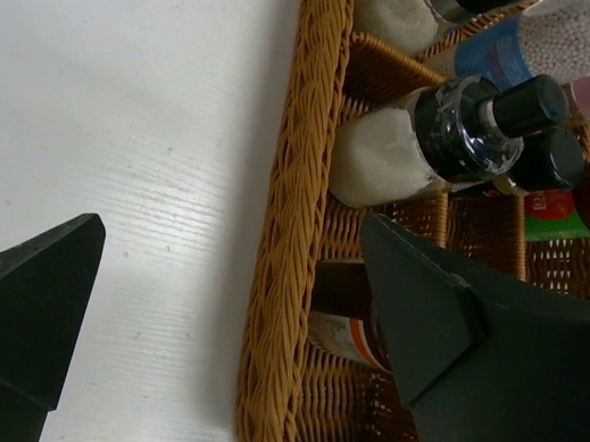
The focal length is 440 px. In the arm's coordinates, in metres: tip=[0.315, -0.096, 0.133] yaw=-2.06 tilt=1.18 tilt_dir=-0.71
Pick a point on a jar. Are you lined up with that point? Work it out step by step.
Jar: at (562, 38)
Going straight down, the gripper lands at: (137, 250)
Gap right in the picture ≈ 0.226 m
Gap up in the picture ≈ 0.129 m
Picture right, in the arm's axes = (cos(yaw), sin(yaw)) = (cos(-2.06), sin(-2.06)) = (-0.470, -0.883)
Picture up, in the arm's axes = (-sin(yaw), cos(yaw)) = (0.883, -0.470)
Move = gap right × picture right + gap up × picture up = 0.226 × (-0.470, -0.883) + 0.129 × (0.883, -0.470) = (0.008, -0.260) m
Goal = tip + move = (0.315, -0.096) + (0.008, -0.260) = (0.323, -0.356) m
Distance to move = √(0.008² + (-0.260)²) = 0.260 m
Lined up (within 0.02 m)? 0.260 ≥ 0.02, so no
